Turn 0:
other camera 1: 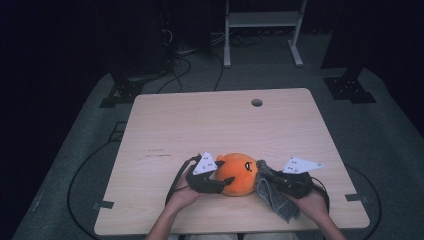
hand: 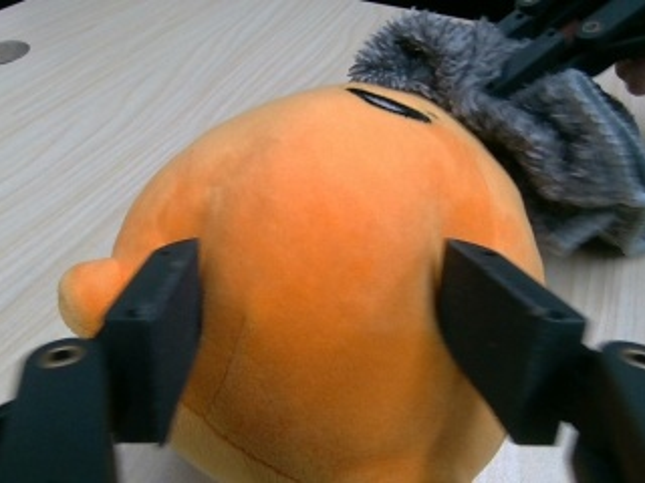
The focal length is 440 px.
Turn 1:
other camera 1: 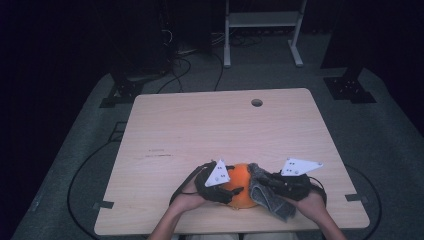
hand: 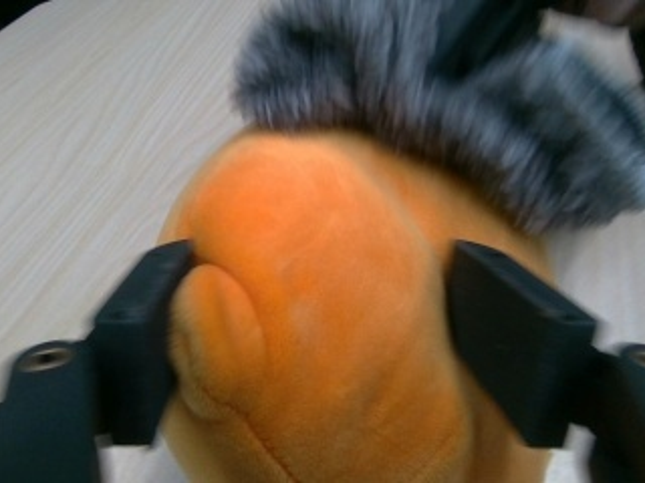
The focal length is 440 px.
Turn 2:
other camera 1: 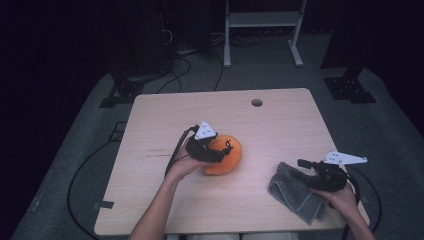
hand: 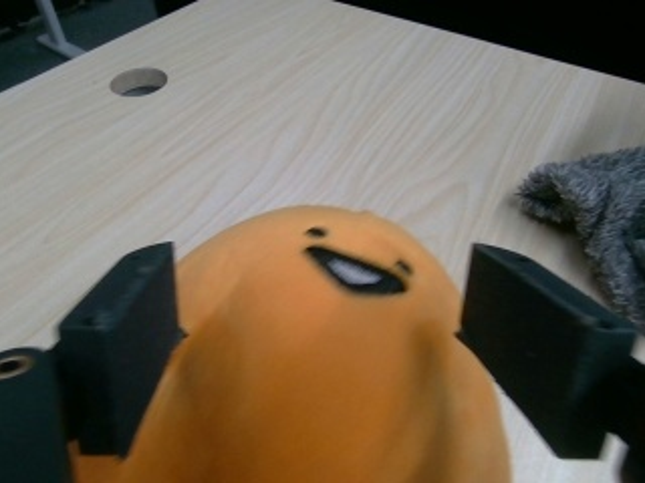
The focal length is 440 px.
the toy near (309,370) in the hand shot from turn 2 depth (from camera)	9 cm
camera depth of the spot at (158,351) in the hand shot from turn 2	8 cm
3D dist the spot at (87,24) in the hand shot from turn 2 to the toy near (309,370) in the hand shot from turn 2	223 cm
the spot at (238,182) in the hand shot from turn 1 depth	9 cm
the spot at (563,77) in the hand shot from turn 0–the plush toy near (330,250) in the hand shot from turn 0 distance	12 cm
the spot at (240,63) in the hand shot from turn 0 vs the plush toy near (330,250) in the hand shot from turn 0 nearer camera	the plush toy near (330,250) in the hand shot from turn 0
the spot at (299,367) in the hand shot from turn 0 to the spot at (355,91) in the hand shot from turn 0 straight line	7 cm
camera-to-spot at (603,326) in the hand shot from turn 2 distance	7 cm
